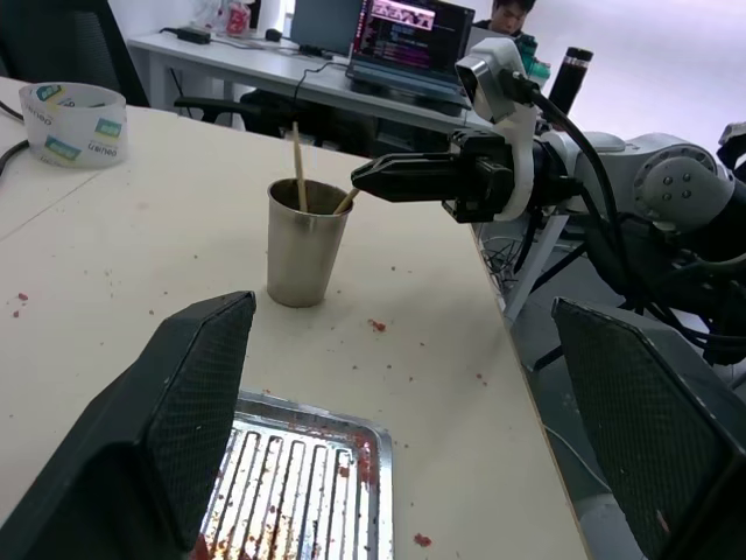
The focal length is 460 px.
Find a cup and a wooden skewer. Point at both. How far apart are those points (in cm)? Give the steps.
Cup: pixel (304, 239), depth ≈ 33.4 cm
Wooden skewer: pixel (345, 203), depth ≈ 33.6 cm
Offset across the image ≈ 4.0 cm
Depth offset = 33.6 − 33.4 = 0.2 cm
Total distance = √(offset across the image² + depth offset²) = √(4.0² + 0.2²) = 4.0 cm
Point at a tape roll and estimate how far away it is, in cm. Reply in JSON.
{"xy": [76, 121], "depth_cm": 47.9}
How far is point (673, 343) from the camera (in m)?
0.073
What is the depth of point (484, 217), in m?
0.334
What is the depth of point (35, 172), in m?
0.465
